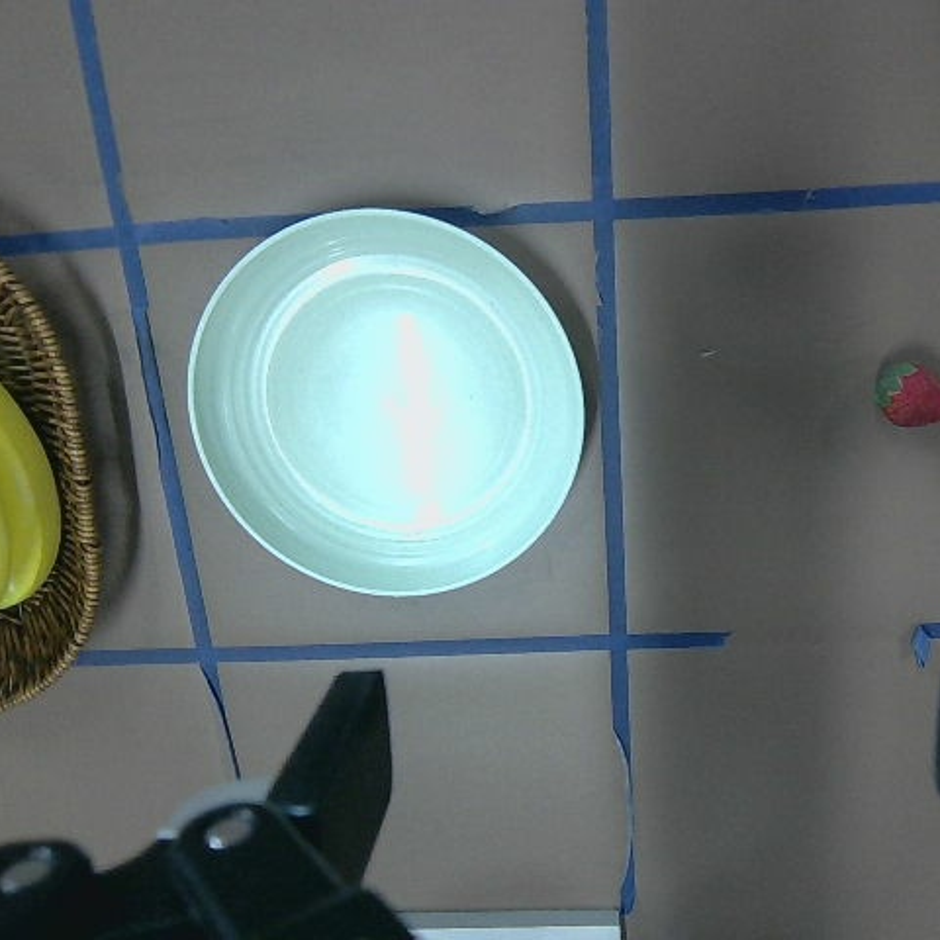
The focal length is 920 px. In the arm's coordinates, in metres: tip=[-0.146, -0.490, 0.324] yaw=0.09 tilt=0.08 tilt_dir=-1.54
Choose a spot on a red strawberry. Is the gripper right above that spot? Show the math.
Red strawberry: pixel (913, 396)
Spot straight below the gripper: (634, 361)
Gap right in the image ≈ 0.134 m
Gap up in the image ≈ -0.014 m
Image right, in the arm's axes = (cos(yaw), sin(yaw)) = (cos(0.09), sin(0.09)) = (0.996, 0.090)
Image up, in the arm's axes = (-sin(yaw), cos(yaw)) = (-0.090, 0.996)
Move = gap right × image right + gap up × image up = 0.134 × (0.996, 0.090) + (-0.014) × (-0.090, 0.996) = (0.135, -0.002) m
New position = tip + move = (-0.146, -0.490) + (0.135, -0.002) = (-0.011, -0.492) m
Distance to move = √(0.135² + (-0.002)²) = 0.135 m
Lined up (within 0.02 m)? 0.135 ≥ 0.02, so no
